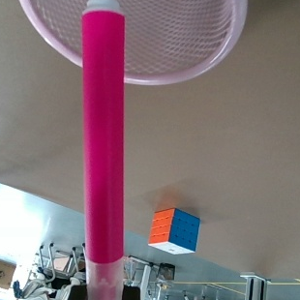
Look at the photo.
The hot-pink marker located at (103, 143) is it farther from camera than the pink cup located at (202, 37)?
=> No
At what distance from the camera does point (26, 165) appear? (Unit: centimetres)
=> 58.4 cm
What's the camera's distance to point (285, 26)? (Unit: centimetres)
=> 25.4 cm
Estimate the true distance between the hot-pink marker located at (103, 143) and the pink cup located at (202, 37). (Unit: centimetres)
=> 8.8 cm
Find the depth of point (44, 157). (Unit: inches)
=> 21.4 in
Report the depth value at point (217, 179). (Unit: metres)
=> 0.501 m
